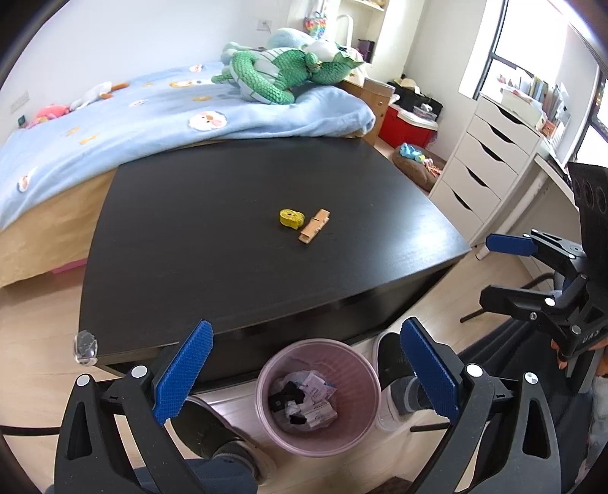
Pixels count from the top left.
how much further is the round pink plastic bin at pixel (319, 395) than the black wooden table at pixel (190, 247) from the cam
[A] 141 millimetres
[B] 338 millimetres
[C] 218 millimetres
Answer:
C
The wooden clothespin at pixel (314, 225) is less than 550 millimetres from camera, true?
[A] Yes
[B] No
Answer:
A
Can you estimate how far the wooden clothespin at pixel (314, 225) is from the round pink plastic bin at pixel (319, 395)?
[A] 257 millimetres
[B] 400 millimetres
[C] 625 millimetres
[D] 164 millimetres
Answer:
B
